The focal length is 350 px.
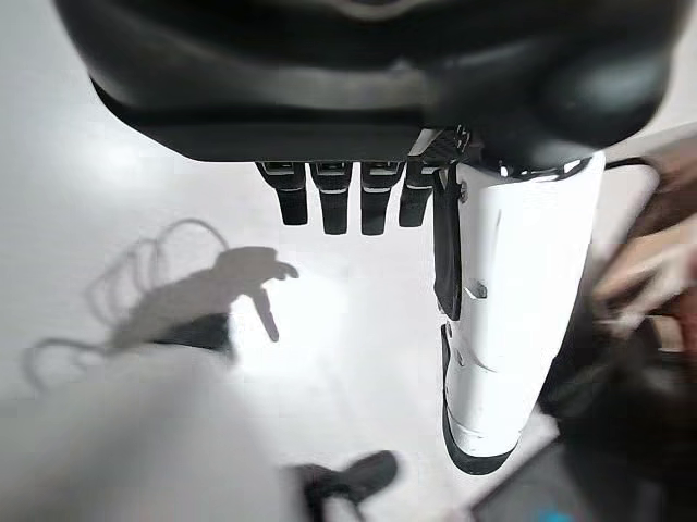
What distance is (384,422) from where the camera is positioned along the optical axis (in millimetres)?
651

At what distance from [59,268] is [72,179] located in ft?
0.441

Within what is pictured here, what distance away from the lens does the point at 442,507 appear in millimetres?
676

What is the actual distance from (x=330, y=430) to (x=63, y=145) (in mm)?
625

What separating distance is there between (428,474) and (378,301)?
0.342 metres

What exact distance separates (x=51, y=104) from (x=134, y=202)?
0.181 m

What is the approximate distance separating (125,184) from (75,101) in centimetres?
14.1

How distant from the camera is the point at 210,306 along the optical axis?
1.915 feet

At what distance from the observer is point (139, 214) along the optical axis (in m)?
0.561

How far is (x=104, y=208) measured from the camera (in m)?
0.548

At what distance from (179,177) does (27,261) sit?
244 millimetres

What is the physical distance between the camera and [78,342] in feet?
1.762

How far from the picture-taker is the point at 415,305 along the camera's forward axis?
671 mm

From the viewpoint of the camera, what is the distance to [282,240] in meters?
0.618

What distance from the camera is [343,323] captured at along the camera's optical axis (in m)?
0.640

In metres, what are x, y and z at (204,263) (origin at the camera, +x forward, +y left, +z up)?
(0.583, 0.251, -0.012)

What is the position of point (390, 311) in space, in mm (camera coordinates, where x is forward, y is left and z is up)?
(659, -62, -103)

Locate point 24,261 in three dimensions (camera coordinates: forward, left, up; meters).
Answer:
(0.520, 0.487, -0.008)
